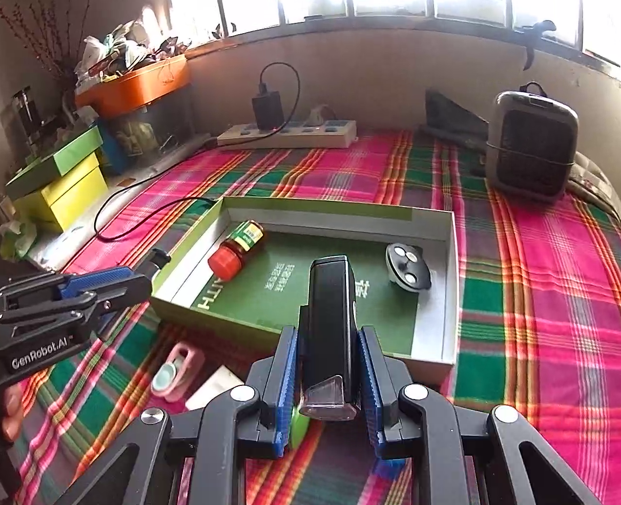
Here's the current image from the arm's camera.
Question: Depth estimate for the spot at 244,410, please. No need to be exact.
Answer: Approximately 7 centimeters.

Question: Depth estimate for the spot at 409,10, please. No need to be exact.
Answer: Approximately 37 centimeters.

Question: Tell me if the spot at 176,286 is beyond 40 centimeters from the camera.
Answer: No.

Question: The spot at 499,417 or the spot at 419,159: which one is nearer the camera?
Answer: The spot at 499,417.

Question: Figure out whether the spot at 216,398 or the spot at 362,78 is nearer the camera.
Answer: The spot at 216,398.

